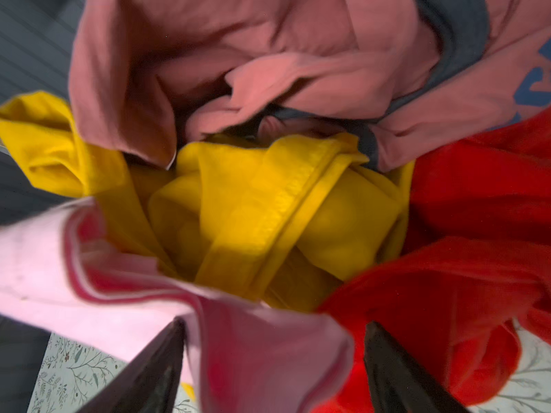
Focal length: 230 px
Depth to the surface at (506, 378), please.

Around 15.3 centimeters.

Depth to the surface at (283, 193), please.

Around 10.8 centimeters.

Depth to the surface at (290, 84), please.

Around 11.2 centimeters.

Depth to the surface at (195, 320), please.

Around 8.1 centimeters.

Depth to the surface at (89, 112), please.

Around 9.3 centimeters.

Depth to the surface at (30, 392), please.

Around 57.8 centimeters.

